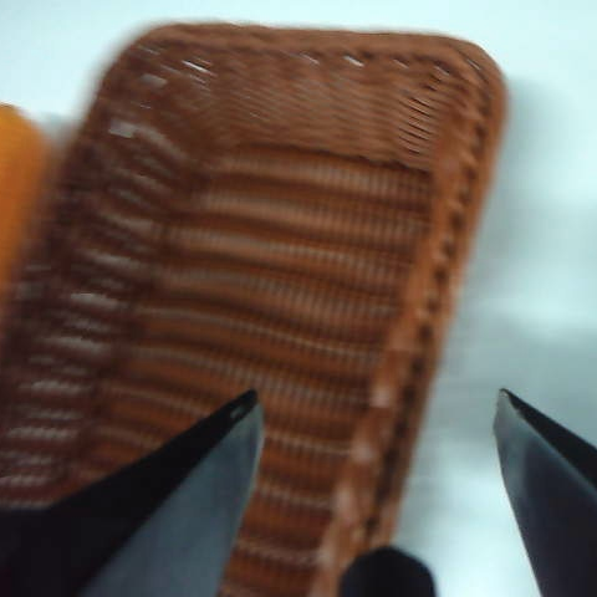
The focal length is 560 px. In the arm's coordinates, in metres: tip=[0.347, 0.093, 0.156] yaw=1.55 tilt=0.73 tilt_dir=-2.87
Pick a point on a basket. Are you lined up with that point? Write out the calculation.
Basket: at (271, 286)
Where the gripper would land if lowered straight down: (451, 457)
Offset right in the image ~ -0.086 m
Offset up in the image ~ 0.081 m
Image right, in the arm's axes = (cos(yaw), sin(yaw)) = (cos(1.55), sin(1.55)) = (0.021, 1.000)
Image up, in the arm's axes = (-sin(yaw), cos(yaw)) = (-1.000, 0.021)
Move = offset right * image right + offset up * image up = -0.086 * (0.021, 1.000) + 0.081 * (-1.000, 0.021) = (-0.083, -0.084) m
Target = tip + move = (0.347, 0.093) + (-0.083, -0.084) = (0.264, 0.009) m
Distance to move = sqrt((-0.083)**2 + (-0.084)**2) = 0.118 m
Lined up (within 0.02 m)? 0.118 >= 0.02, so no
